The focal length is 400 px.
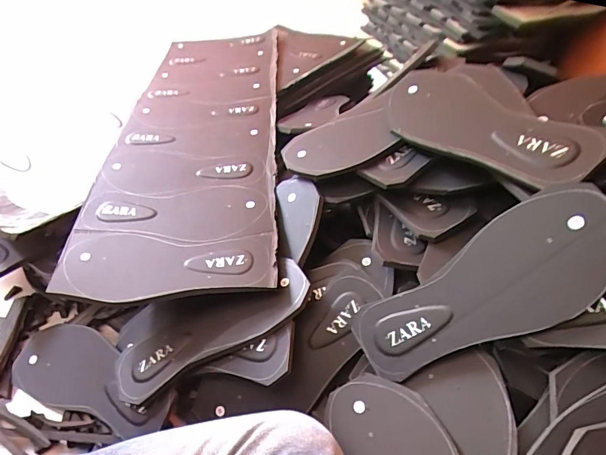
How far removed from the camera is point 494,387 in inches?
15.28

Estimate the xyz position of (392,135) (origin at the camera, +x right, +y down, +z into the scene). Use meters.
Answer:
(0.107, -0.112, 0.498)

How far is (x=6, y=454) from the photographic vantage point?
445mm

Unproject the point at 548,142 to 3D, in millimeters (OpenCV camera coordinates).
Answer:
(233, -82, 409)

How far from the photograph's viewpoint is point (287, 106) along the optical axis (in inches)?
29.84

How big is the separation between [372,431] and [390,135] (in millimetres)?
327

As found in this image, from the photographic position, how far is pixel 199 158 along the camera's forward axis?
1.951 feet

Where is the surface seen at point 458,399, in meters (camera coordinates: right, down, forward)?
(0.145, 0.162, 0.395)

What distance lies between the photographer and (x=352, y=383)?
0.423 m

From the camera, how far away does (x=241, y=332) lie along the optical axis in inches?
17.48

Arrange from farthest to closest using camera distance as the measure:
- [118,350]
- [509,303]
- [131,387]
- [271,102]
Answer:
[271,102]
[118,350]
[131,387]
[509,303]

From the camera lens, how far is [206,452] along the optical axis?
329 mm

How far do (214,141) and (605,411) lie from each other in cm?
54.0

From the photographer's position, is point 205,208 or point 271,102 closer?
point 205,208

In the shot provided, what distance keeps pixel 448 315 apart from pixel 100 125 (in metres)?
0.715

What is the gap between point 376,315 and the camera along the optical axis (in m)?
0.436

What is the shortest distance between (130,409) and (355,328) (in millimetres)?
273

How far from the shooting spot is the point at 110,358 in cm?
49.0

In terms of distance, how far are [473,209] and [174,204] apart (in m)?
0.370

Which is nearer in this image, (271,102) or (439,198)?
(439,198)

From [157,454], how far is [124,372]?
6.06 inches

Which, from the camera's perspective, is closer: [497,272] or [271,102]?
[497,272]

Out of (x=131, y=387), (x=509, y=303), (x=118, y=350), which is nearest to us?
(x=509, y=303)
